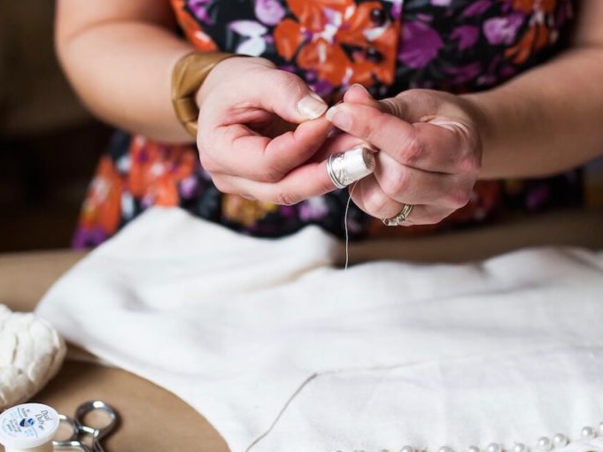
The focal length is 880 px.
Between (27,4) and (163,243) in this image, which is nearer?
(163,243)

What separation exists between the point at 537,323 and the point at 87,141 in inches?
70.1

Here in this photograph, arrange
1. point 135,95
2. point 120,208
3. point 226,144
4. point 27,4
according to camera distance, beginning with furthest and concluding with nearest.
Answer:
point 27,4 > point 120,208 > point 135,95 > point 226,144

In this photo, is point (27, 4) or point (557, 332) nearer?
point (557, 332)

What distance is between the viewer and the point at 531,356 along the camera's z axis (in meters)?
0.68

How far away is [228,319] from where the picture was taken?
73cm

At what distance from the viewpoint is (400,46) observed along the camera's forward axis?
0.83 metres

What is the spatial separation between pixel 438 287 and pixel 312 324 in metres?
0.12

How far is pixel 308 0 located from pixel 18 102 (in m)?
1.41

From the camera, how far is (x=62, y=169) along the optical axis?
233 centimetres

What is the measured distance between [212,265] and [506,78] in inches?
13.8

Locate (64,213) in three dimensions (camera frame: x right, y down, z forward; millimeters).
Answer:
(-625, -33, 2330)

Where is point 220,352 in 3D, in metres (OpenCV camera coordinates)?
(-0.06, 0.10, 0.69)

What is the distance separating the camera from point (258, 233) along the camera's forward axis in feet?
3.02

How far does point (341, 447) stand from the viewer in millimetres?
604

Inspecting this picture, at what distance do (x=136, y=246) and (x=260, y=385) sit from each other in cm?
23

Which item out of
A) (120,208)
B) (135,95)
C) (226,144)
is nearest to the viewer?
(226,144)

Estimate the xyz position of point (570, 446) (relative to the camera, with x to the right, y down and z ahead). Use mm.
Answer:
(187, 153, 613)

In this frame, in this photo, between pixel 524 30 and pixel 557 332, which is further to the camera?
pixel 524 30

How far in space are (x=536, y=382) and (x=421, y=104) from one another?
0.22 meters

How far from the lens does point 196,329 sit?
2.33 feet

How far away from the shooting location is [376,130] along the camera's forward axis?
0.56 m

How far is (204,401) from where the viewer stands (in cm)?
65
